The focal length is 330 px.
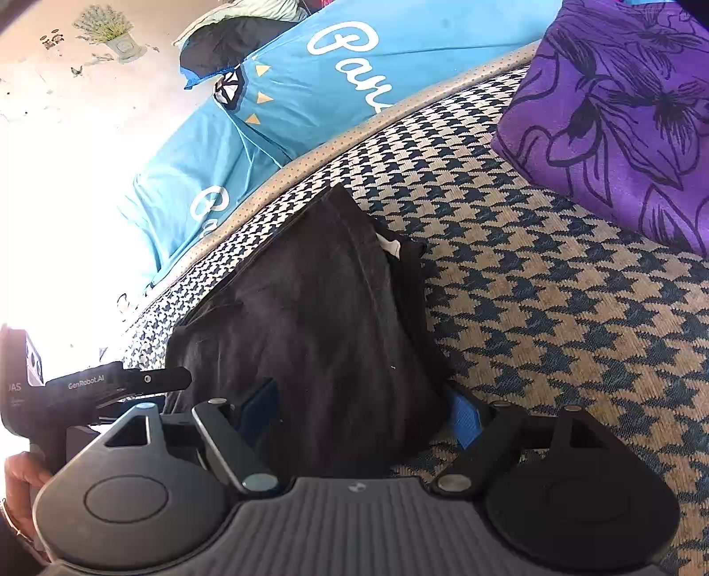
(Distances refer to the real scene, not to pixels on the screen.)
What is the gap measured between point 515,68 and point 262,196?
1.172 feet

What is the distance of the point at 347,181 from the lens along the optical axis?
31.2 cm

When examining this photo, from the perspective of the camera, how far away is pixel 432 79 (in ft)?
1.06

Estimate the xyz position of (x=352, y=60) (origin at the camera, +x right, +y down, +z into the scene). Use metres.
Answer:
(-0.005, -0.299, 0.317)

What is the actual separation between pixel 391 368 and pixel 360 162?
246mm

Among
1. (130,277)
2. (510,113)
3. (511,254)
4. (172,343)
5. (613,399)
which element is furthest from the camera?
(130,277)

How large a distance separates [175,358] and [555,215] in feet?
1.10

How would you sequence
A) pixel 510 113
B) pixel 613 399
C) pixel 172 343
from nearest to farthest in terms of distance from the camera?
pixel 613 399, pixel 510 113, pixel 172 343

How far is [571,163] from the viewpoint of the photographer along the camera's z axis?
11.3 centimetres

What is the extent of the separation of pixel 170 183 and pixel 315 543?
1.689ft

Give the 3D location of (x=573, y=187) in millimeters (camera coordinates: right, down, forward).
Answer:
(99, -54, 119)

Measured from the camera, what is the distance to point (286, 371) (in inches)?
7.69

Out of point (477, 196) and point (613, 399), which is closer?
point (613, 399)

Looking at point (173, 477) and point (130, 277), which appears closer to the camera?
point (173, 477)

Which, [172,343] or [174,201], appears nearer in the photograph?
[172,343]

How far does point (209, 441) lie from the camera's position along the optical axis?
0.07 metres

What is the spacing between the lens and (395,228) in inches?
9.36

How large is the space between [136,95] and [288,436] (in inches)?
56.68

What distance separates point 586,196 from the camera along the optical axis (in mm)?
118

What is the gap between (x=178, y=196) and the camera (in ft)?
1.40

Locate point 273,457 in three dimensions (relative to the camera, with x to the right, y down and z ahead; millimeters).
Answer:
(-48, 86, 171)

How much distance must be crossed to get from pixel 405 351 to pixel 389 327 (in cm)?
1.7

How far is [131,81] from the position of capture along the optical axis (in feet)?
2.83
